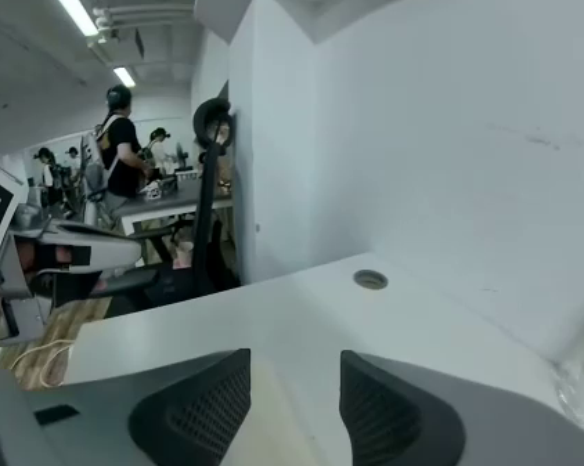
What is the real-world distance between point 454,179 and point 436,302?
0.696 feet

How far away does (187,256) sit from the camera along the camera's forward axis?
960 mm

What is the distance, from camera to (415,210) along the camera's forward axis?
1.199 ft

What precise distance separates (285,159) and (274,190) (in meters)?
0.098

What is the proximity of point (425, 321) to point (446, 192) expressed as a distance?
21.5 centimetres

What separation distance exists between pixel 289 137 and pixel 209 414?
647mm

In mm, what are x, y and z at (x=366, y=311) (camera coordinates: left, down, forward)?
(-115, 121, 298)

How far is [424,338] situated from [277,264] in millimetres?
547

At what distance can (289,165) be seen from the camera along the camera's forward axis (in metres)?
0.631

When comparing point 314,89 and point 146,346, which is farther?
point 314,89

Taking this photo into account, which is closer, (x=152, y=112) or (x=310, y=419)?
(x=310, y=419)

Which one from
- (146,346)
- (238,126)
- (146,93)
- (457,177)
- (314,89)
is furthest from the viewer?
(146,93)

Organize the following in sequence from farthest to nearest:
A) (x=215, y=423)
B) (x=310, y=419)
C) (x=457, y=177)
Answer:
(x=457, y=177)
(x=310, y=419)
(x=215, y=423)

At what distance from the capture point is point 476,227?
0.264 meters

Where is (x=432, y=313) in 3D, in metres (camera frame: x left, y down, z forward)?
(-0.230, 0.127, 0.286)

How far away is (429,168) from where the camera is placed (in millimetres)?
325

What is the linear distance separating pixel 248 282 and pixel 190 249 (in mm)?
345

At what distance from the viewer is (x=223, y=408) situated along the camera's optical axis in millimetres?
69

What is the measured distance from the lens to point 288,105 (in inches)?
22.34

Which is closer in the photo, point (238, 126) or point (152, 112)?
point (238, 126)

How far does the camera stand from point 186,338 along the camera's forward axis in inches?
9.39

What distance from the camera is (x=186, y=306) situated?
294mm

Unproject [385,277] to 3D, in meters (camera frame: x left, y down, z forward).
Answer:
(-0.184, 0.085, 0.383)
